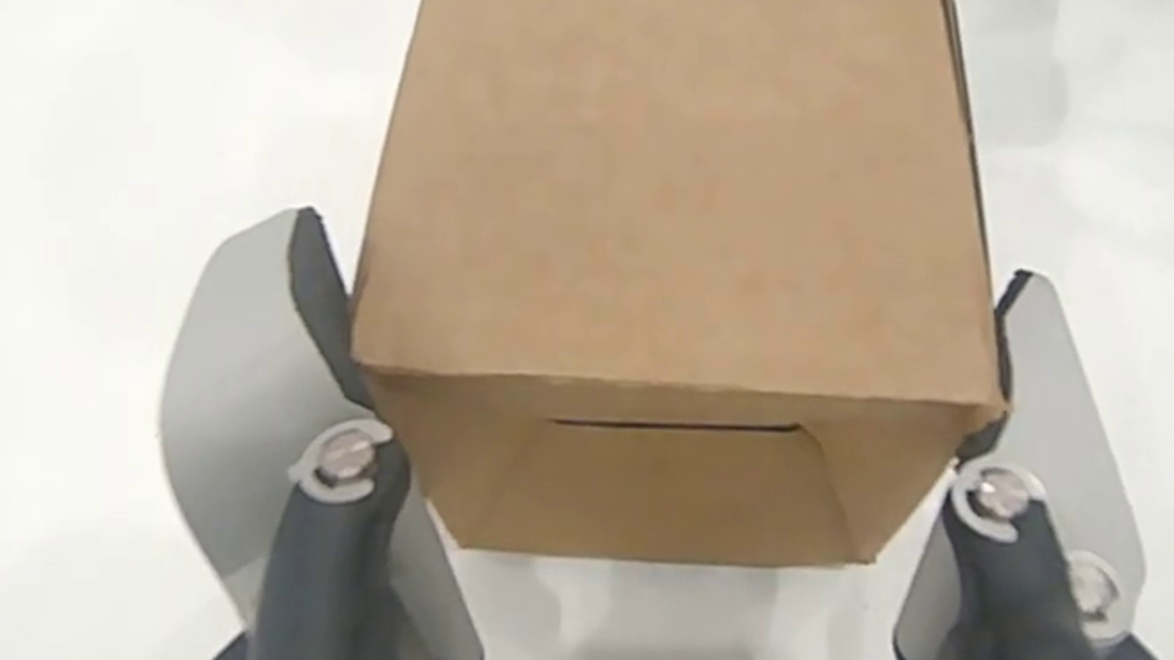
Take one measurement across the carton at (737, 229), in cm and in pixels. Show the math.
Physical size ≈ 7.6 cm
Edges: (366, 229), (983, 229)
Size in pixels = 983 − 366 = 617 px
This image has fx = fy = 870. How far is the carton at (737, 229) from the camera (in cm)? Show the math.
Depth = focal length × physical size / size in pixels = 870 × 7.6 / 617 = 10.7 cm
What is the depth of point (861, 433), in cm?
10.4
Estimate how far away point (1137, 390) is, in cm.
19.8
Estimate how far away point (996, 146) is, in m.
0.236
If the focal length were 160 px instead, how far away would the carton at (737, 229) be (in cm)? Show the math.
Depth = focal length × physical size / size in pixels = 160 × 7.6 / 617 = 2.0 cm
